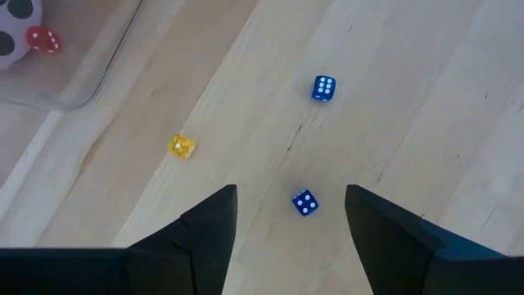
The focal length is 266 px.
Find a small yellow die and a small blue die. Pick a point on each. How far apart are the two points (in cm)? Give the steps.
Small yellow die: pixel (182, 147), depth ~ 18.4 cm
Small blue die: pixel (304, 203), depth ~ 17.6 cm
Gap across the image ~ 9.2 cm
Depth gap = 18.4 - 17.6 = 0.8 cm
Total distance = sqrt(gap across the image**2 + depth gap**2) = sqrt(9.2**2 + 0.8**2) = 9.2 cm
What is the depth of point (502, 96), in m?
0.193
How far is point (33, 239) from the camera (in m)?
0.192
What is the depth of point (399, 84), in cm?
19.5
